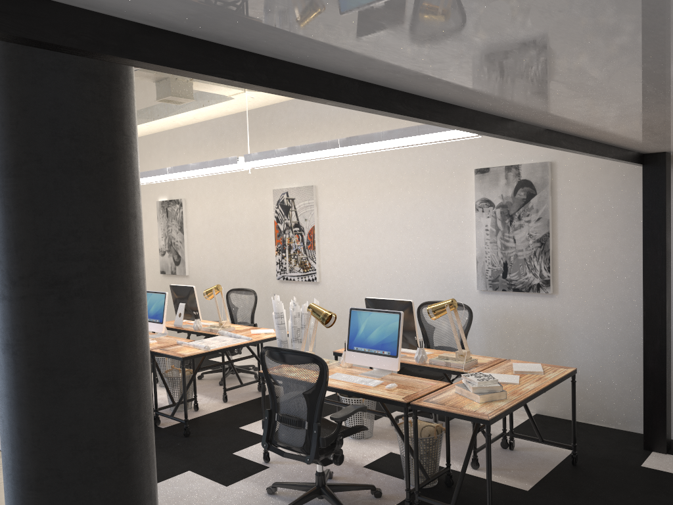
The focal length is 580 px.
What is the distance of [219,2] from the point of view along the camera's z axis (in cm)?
118

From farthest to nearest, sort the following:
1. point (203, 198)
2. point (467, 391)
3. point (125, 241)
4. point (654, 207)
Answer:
point (203, 198)
point (654, 207)
point (467, 391)
point (125, 241)

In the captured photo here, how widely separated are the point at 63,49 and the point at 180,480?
3751 millimetres

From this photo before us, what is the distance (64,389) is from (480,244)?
4434 millimetres

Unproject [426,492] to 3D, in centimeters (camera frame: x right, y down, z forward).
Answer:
(61, 156, 394)

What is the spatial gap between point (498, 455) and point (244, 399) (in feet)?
9.30

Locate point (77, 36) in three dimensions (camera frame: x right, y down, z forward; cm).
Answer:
(-52, -46, 118)

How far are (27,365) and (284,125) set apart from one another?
589 centimetres

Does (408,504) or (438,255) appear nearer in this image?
(408,504)

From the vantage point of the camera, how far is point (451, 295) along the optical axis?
19.6 ft

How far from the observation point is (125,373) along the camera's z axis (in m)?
2.06

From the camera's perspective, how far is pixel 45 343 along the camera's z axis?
1.93 meters

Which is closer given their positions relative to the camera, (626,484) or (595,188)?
(626,484)

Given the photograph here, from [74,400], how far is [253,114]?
635 cm

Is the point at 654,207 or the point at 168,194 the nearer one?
the point at 654,207

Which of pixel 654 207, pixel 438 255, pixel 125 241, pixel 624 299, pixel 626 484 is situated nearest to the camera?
pixel 125 241

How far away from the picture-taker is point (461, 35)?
1.44m

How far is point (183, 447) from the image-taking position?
16.2ft

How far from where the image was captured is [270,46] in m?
1.48

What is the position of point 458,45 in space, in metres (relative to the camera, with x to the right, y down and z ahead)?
(0.32, -0.57, 1.52)

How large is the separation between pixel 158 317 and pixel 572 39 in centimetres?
525

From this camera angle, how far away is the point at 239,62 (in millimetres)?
1491

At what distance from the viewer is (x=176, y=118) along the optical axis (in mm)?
6549
